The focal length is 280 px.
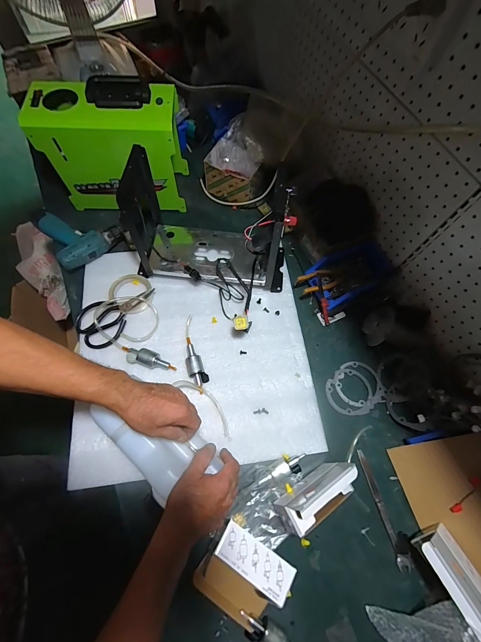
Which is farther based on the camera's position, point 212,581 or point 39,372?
point 212,581

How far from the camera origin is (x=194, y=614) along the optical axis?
48.7cm

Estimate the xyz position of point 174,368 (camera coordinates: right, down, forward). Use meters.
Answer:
(-0.141, 0.101, 0.613)

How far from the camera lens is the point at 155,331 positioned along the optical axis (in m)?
0.649

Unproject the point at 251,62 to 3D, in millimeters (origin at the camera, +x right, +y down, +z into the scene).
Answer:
(38, -890, 981)

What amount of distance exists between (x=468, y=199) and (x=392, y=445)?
0.481 m

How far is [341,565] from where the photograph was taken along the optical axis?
0.518 m

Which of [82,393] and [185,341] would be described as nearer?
[82,393]

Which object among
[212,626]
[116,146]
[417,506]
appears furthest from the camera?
[116,146]

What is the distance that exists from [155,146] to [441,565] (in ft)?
3.000

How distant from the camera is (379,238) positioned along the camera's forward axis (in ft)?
2.214

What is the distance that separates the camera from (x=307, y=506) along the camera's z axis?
444 mm

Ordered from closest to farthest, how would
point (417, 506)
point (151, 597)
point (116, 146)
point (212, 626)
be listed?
point (151, 597), point (212, 626), point (417, 506), point (116, 146)

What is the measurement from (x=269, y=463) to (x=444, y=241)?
544 millimetres

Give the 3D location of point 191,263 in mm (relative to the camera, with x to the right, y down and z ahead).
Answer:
(-118, -137, 679)

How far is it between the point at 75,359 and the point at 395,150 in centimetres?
68.0

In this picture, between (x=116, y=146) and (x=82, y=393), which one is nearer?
(x=82, y=393)

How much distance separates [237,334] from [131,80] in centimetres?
59.2

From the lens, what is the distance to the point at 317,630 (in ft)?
1.587

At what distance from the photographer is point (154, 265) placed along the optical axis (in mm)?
673

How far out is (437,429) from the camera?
21.31 inches

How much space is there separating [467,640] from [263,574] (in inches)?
11.26

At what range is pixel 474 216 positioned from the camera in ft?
1.555
